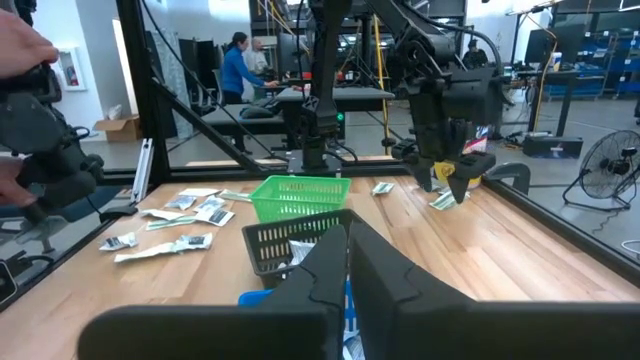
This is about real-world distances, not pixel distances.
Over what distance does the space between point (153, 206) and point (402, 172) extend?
0.548 m

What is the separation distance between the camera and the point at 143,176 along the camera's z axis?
687mm

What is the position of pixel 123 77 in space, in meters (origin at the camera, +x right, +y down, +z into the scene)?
(-2.544, -1.352, 4.182)

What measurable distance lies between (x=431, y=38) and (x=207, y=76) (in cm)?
387.0

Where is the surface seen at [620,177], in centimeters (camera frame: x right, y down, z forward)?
(185.4, -2.3, 197.0)

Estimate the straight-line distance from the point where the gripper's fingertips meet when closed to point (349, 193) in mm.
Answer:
561

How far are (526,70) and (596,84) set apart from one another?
1.667 m

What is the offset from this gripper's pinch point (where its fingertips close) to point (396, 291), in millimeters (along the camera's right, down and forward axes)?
(4, 3, -47)

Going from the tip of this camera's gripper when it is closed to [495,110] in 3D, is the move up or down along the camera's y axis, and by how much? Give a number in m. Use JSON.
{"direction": "up", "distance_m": 0.115}

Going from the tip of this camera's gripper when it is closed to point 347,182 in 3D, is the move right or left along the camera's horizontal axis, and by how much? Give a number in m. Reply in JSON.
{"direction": "right", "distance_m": 0.040}

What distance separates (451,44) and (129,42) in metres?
0.629

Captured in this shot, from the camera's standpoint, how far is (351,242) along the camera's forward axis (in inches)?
3.47

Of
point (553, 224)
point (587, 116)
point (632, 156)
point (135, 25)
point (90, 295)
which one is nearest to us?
point (90, 295)

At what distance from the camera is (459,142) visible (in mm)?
502

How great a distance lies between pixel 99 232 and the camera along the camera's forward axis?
0.531 metres

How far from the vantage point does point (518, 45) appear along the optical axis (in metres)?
3.733

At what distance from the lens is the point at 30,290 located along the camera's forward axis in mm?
386

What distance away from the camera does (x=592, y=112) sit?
13.481 ft

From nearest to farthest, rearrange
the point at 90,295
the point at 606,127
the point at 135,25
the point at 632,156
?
the point at 90,295 < the point at 135,25 < the point at 632,156 < the point at 606,127

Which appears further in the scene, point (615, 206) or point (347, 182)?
point (615, 206)

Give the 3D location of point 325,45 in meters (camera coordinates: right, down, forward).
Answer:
(0.013, -0.269, 0.641)

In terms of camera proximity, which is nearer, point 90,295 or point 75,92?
point 90,295

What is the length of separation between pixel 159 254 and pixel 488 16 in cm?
451.2

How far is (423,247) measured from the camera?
0.460m

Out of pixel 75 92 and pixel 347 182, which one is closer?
pixel 347 182

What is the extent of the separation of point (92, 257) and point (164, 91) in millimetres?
408

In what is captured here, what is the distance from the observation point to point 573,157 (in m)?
3.047
